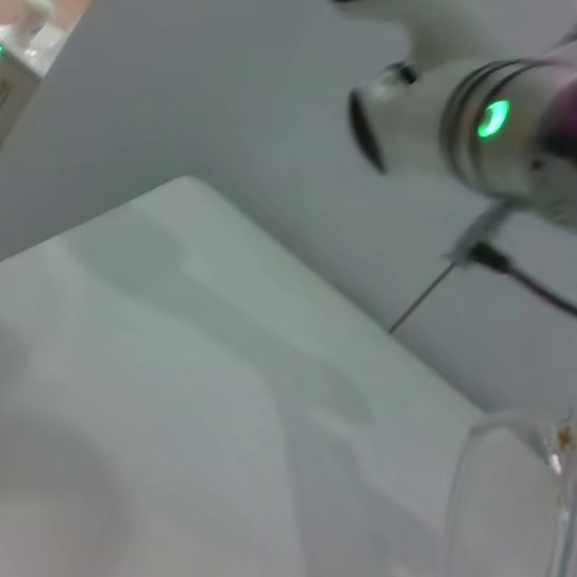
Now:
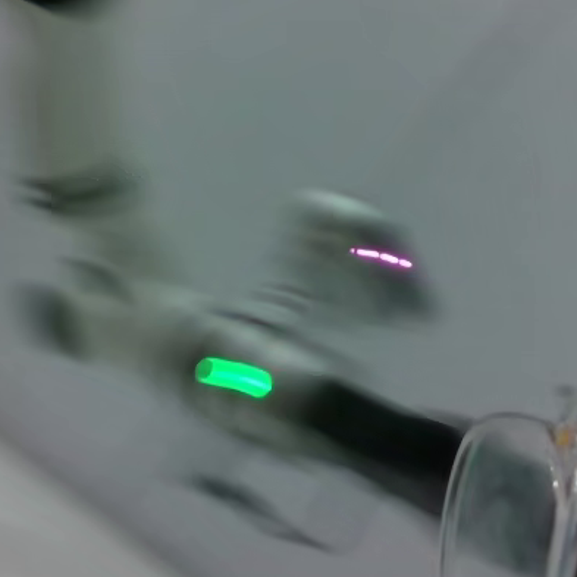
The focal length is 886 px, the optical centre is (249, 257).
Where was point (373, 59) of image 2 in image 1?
out of view
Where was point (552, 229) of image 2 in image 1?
out of view
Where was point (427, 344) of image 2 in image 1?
out of view
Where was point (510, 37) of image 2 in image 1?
out of view
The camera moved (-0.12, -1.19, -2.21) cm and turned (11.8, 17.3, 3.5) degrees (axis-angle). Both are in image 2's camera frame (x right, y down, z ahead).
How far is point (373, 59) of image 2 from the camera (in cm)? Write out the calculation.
Match in image 1: out of view, so can't triangulate
Depth by eye ≈ 70.1 cm
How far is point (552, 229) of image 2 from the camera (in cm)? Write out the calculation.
Match in image 1: out of view, so can't triangulate
Depth by eye ≈ 73.0 cm
